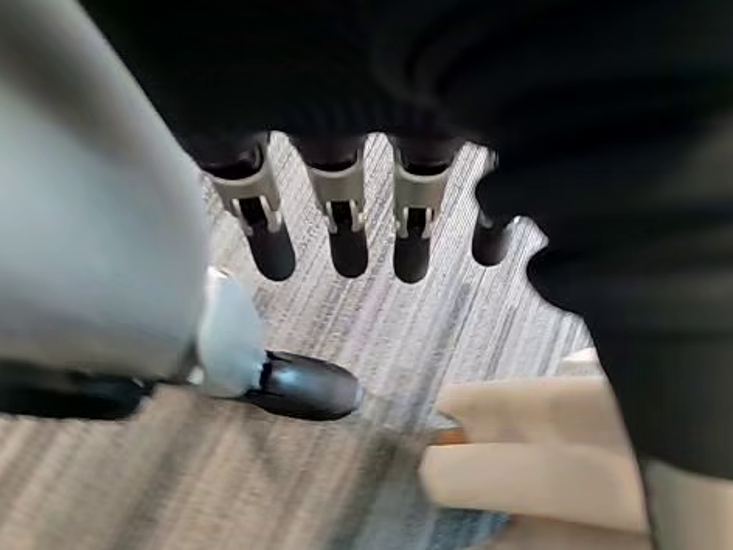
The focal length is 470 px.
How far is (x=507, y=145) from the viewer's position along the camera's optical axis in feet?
0.219

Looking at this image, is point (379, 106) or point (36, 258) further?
point (36, 258)

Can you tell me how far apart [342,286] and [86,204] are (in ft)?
1.330

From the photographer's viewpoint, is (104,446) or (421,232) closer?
(421,232)

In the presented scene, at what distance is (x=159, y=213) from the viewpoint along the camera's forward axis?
18.8 centimetres

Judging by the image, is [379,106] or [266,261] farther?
[266,261]

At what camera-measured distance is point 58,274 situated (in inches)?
6.24

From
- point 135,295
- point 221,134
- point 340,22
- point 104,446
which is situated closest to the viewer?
point 340,22

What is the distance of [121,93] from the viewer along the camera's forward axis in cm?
15.2

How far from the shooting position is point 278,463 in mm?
490

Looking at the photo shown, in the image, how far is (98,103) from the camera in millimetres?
145

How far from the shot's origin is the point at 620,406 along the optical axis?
0.073 meters

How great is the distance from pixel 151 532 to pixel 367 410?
0.243 m

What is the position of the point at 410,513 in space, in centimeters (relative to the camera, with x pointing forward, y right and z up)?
(49.9, 4.9, -26.3)

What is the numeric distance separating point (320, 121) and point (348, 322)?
0.462 metres

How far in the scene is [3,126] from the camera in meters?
0.124

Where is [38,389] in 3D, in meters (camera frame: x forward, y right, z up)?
(0.226, -0.154, -0.054)

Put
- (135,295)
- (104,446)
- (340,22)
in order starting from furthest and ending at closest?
1. (104,446)
2. (135,295)
3. (340,22)

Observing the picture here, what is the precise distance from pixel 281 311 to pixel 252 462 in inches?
6.44

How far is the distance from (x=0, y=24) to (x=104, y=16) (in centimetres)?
6.3

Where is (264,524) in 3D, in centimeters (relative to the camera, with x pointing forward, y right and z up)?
(47.2, -10.4, -25.7)

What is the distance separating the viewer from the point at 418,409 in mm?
532

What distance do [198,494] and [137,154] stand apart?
1.355ft
